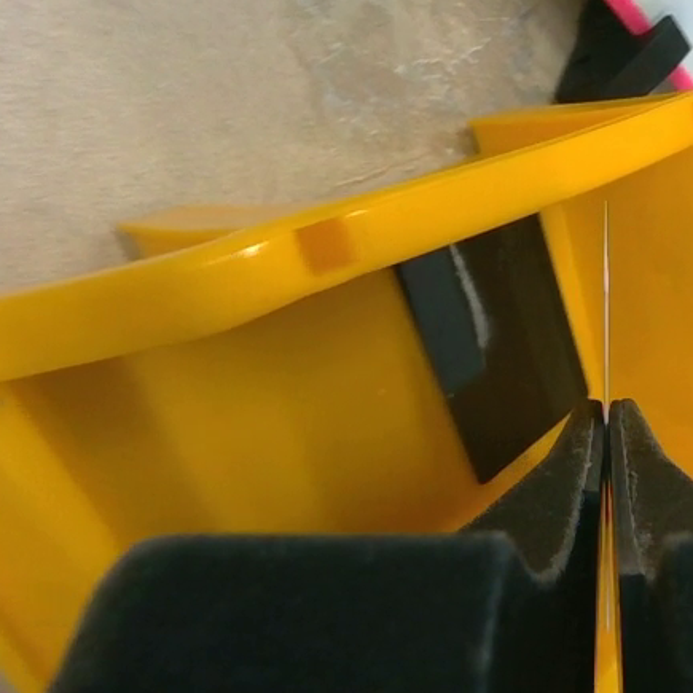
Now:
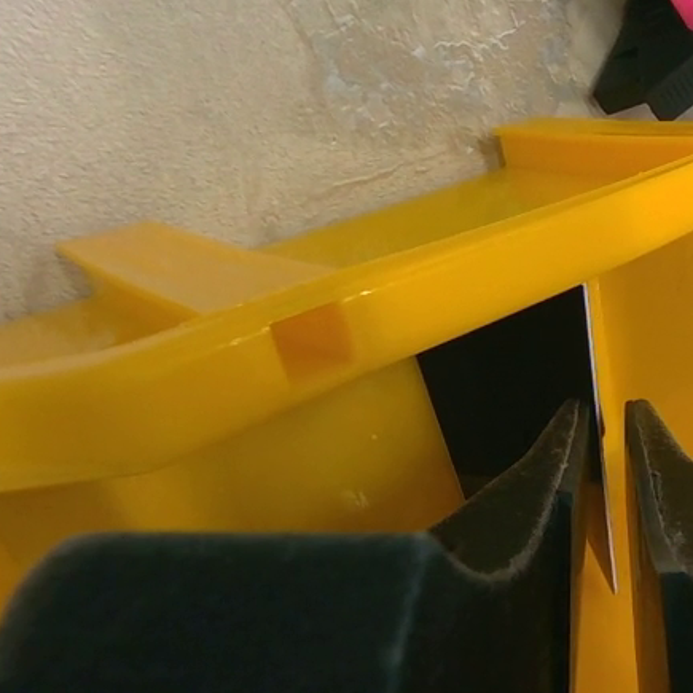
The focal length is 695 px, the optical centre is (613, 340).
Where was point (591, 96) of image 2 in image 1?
[554, 99]
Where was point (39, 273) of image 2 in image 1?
[101, 258]
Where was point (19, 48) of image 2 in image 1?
[85, 85]
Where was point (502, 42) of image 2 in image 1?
[471, 57]
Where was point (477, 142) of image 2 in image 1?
[456, 144]
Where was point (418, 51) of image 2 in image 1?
[399, 69]
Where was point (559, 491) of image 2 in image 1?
on the gripper
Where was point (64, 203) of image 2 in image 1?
[122, 206]
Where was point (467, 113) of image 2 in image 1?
[445, 119]
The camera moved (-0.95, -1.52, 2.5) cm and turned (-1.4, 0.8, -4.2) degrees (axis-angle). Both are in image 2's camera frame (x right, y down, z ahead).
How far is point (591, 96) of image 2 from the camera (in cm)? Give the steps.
In image 1: (554, 99)
Lens distortion: small
Without the rotation = (554, 99) rotated by (1.4, -0.8, 4.2) degrees = (562, 75)
Shift in x = 562 - 591 = -29 px
Pixels from centre = 562 - 613 = -51 px
Depth = (focal length × move right - pixels from centre × move ahead) / shift = (695 × (-0.95) - (-51) × 2.5) / (-29) = (-660.25 - (-127.5)) / (-29) = -532.75 / (-29) = 18.4 cm
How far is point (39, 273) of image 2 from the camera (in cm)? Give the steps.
In image 1: (101, 258)
Lens distortion: too large to triangulate
Depth by eye ≈ 10.8 cm
